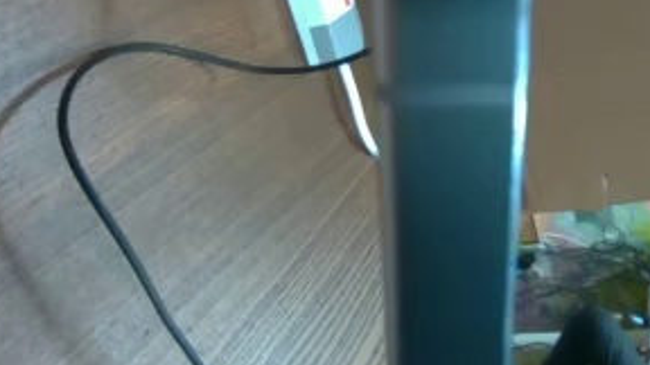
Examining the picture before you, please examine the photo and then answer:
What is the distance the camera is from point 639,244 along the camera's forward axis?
227.9 cm

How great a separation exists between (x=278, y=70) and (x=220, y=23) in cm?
5.7

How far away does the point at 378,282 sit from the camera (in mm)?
581

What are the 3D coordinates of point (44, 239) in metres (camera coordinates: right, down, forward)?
(-0.113, 0.023, 0.328)

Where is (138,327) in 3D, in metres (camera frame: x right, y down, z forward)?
(-0.085, 0.068, 0.369)

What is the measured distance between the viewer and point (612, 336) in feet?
5.458

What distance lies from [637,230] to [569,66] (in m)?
1.646

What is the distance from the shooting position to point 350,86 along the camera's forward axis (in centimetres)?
55.8

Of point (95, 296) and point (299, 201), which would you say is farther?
point (299, 201)

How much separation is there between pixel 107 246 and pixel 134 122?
0.061m

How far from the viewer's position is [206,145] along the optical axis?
419mm

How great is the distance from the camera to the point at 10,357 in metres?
0.313

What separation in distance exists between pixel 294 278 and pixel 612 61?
51.3 centimetres

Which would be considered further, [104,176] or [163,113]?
[163,113]

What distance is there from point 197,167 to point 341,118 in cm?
16.5

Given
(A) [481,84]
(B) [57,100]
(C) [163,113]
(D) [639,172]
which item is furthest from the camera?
(D) [639,172]

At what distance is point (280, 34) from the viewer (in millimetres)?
490

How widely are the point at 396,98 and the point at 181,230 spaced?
14.18 inches

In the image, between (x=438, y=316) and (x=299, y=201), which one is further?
(x=299, y=201)

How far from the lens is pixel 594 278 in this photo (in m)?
2.292

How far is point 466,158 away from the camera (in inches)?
1.94

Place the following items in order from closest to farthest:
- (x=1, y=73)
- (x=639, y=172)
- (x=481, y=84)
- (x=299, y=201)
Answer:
(x=481, y=84), (x=1, y=73), (x=299, y=201), (x=639, y=172)

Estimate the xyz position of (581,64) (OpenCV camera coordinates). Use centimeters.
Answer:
(29.9, -13.9, 81.7)
